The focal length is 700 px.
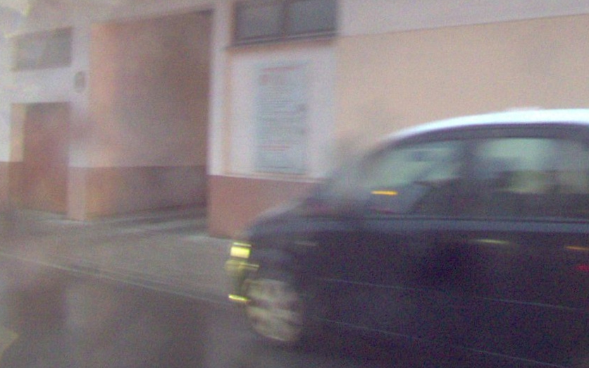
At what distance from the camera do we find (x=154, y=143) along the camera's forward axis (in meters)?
13.9

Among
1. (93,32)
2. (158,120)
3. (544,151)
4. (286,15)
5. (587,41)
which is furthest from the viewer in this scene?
(158,120)

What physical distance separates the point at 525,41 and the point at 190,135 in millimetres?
8682

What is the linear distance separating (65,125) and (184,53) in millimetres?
2667

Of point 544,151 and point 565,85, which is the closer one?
point 544,151

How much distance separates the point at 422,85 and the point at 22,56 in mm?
9914

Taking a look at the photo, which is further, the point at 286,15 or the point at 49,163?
the point at 49,163

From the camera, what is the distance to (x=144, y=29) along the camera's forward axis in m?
13.5

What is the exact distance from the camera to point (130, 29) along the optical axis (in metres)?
13.3

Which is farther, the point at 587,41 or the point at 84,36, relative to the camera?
the point at 84,36

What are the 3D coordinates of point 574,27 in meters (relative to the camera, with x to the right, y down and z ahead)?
(2.79, -1.50, 6.76)

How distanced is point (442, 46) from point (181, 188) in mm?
7851

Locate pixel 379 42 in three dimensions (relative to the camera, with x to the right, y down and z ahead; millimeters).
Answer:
(1038, -1665, 8386)

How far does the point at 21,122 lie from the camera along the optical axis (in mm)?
15030

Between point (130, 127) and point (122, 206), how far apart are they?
1423mm

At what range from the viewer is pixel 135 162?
13571 mm

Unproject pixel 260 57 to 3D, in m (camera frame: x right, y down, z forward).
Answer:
(-0.48, -1.74, 9.87)

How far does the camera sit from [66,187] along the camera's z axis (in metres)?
13.9

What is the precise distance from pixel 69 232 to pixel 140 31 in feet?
12.7

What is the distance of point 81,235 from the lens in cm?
1302

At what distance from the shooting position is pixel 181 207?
14.4 meters

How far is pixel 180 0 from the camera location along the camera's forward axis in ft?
35.9

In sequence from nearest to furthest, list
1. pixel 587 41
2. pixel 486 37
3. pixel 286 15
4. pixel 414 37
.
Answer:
pixel 587 41 < pixel 486 37 < pixel 414 37 < pixel 286 15
